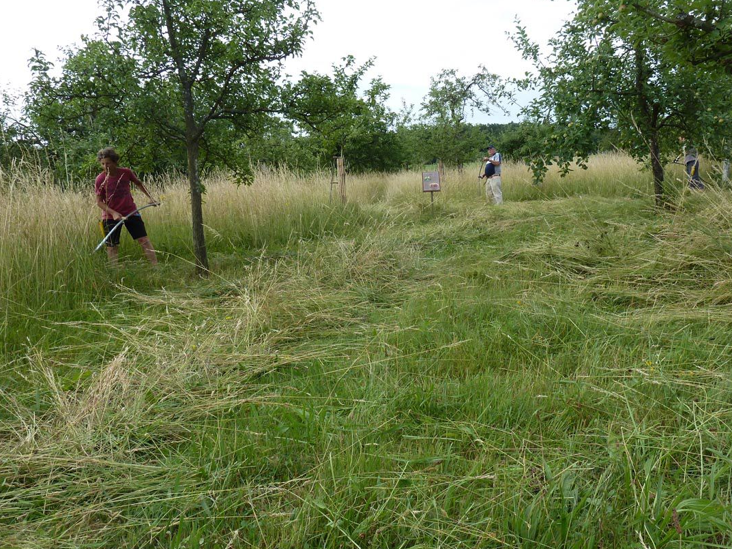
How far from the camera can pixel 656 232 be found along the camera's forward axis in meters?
5.14

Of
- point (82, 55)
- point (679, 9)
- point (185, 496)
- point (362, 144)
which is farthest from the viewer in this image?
point (362, 144)

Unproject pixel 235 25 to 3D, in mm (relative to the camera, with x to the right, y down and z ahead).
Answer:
(-1385, -2642, 5082)

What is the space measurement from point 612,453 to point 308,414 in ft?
4.57

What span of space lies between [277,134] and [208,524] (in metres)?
5.67

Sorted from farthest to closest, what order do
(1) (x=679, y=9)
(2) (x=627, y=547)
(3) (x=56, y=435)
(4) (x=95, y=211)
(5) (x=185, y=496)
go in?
(4) (x=95, y=211), (1) (x=679, y=9), (3) (x=56, y=435), (5) (x=185, y=496), (2) (x=627, y=547)

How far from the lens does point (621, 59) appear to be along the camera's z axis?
6.96 meters

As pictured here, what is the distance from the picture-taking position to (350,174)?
19.0m

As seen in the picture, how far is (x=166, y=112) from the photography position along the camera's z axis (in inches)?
207

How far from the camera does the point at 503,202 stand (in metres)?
12.2

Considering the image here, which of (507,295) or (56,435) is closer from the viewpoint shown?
(56,435)

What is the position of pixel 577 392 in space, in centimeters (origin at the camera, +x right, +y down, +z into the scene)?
(109, 61, 239)

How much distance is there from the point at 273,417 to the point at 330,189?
8475 millimetres

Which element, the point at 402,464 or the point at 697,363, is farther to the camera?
the point at 697,363

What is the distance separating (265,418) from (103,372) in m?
1.12

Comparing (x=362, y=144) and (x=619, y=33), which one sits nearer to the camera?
(x=619, y=33)

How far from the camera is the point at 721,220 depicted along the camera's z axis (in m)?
4.21

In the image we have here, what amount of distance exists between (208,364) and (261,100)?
12.2 ft

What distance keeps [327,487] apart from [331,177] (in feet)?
30.6

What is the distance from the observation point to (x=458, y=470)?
6.32 feet

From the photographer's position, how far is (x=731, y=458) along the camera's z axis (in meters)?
1.82

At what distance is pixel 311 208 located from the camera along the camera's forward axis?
9149 mm

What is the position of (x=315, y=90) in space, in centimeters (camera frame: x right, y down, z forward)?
(-58, -215, 556)
